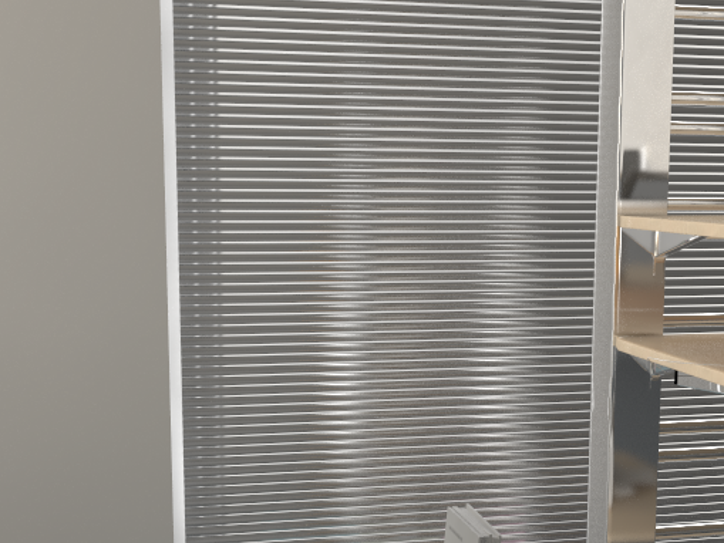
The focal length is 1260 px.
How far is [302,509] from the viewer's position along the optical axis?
253 centimetres

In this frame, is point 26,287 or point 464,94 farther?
point 464,94

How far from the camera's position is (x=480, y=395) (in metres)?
2.58

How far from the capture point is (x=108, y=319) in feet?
7.73

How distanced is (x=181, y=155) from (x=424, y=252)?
1.67 feet

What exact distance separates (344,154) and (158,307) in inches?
18.5

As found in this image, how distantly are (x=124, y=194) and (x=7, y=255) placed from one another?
23 centimetres

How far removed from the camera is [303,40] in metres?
2.46

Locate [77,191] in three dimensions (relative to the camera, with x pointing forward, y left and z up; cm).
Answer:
(233, 51, 14)

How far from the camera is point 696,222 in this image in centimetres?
139

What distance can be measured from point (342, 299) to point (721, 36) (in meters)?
0.97

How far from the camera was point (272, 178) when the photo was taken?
2467mm

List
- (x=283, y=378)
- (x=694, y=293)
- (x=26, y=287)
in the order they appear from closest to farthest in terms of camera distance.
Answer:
1. (x=26, y=287)
2. (x=283, y=378)
3. (x=694, y=293)

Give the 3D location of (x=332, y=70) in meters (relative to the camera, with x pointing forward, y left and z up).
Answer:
(2.48, 0.06, 0.38)

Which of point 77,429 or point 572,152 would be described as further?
point 572,152

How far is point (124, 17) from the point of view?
7.62 ft

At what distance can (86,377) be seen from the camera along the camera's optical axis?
2356 mm

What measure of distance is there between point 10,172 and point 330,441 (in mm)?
793

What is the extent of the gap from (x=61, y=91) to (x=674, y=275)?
4.21 feet

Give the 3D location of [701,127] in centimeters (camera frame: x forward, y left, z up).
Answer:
(167, -45, 19)

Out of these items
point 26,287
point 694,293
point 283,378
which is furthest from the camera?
point 694,293

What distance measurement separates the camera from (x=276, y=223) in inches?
97.5
